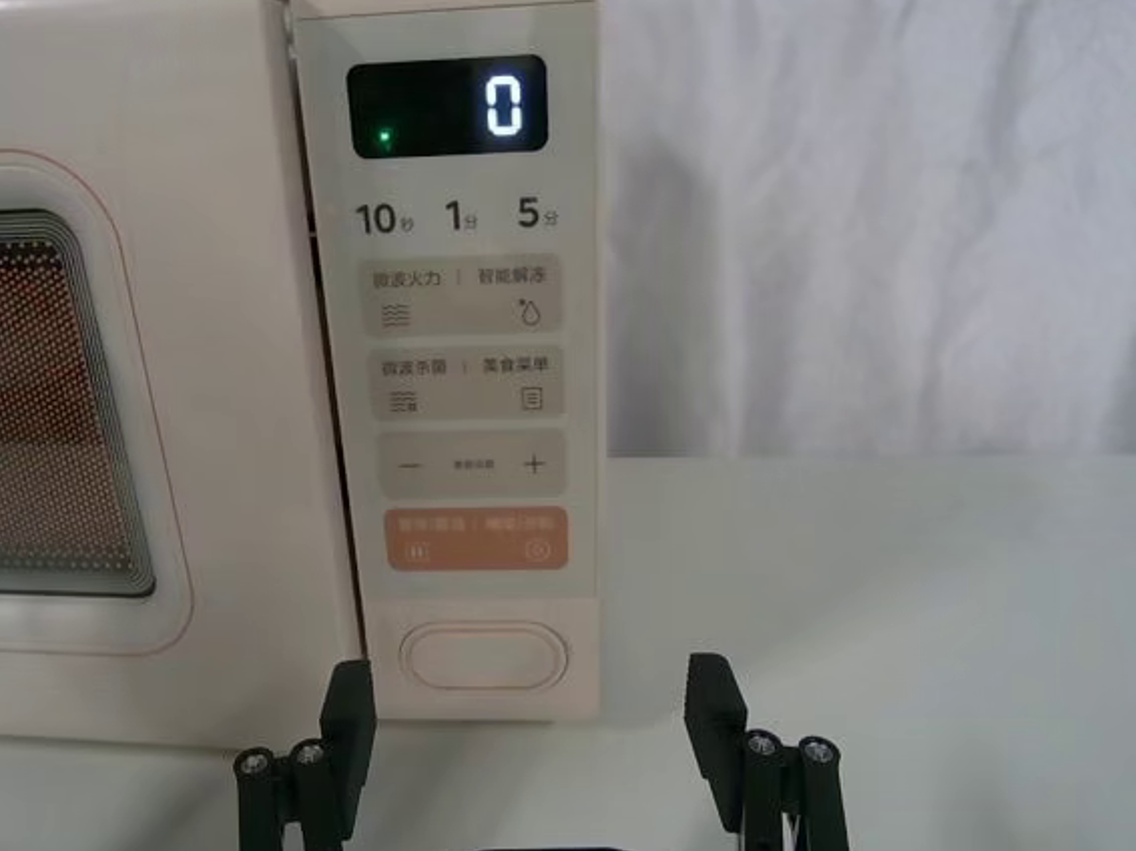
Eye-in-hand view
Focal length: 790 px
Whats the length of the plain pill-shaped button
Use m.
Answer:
0.057 meters
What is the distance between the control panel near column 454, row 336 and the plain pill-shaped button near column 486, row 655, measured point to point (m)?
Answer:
0.114 meters
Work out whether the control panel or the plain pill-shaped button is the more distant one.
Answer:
the plain pill-shaped button
